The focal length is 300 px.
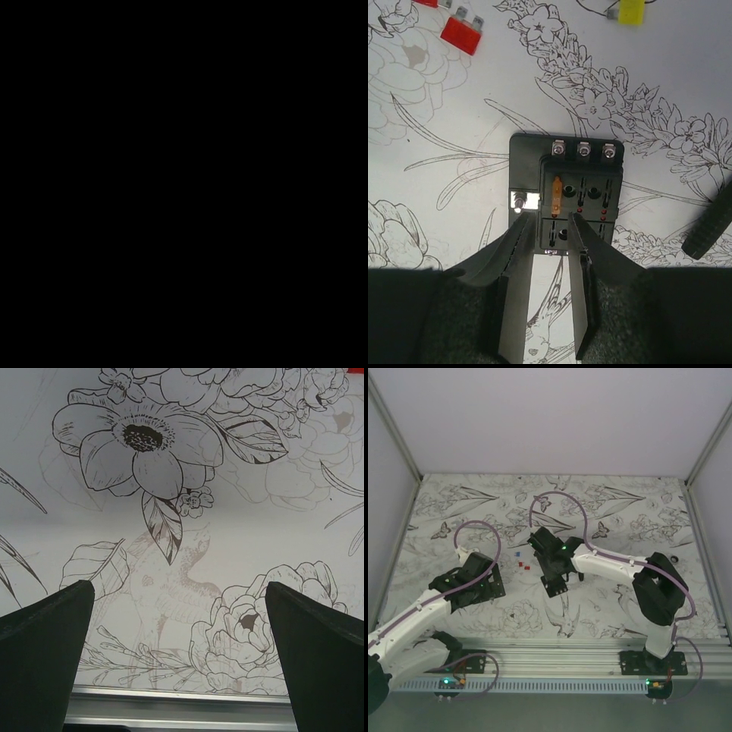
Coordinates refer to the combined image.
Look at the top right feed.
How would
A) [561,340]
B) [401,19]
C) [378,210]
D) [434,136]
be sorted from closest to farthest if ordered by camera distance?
[401,19] < [434,136] < [378,210] < [561,340]

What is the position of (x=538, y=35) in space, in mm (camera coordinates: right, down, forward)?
(-6, -81, 164)

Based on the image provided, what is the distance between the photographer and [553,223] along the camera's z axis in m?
0.188

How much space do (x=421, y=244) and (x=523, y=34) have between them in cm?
16.0

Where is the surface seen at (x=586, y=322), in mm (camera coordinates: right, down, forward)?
(10, 39, 82)

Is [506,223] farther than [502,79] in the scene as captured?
Yes

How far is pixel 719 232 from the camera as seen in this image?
0.619ft

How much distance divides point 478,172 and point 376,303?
0.552 feet

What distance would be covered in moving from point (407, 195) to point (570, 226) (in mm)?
125

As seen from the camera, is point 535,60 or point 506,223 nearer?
point 535,60

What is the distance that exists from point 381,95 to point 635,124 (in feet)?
0.504

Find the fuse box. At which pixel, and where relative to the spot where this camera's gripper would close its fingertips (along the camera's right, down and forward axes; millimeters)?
[572, 189], offset (16, -14, 32)

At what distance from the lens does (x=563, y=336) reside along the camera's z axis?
250 millimetres

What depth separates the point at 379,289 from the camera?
0.032m

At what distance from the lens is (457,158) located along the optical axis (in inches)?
7.58

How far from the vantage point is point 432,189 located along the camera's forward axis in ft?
0.661

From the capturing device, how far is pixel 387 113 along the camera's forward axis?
183mm

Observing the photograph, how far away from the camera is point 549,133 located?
0.605 ft
